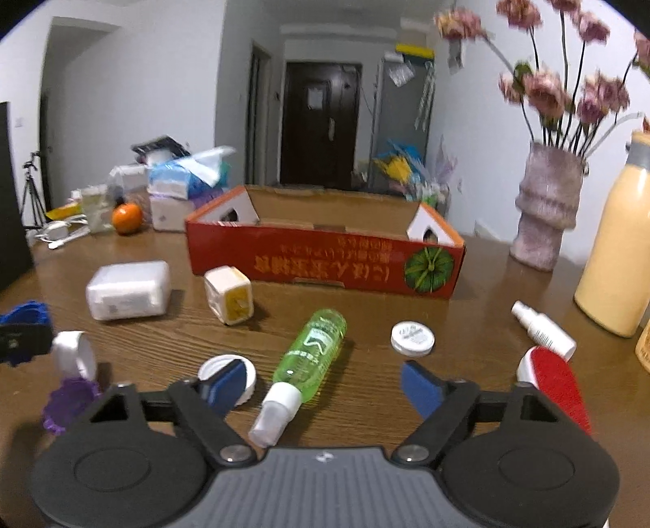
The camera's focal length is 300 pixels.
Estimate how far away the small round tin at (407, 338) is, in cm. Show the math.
True span ≈ 4.2 cm
Endpoints: (390, 335), (435, 343)
Apparent span = √((435 - 390)² + (343 - 335)²) = 46 px
Depth = focal length × true span / apparent span = 300 × 4.2 / 46 = 27.4 cm
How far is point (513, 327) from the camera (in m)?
0.30
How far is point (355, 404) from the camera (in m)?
0.21
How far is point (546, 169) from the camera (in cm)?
39.8
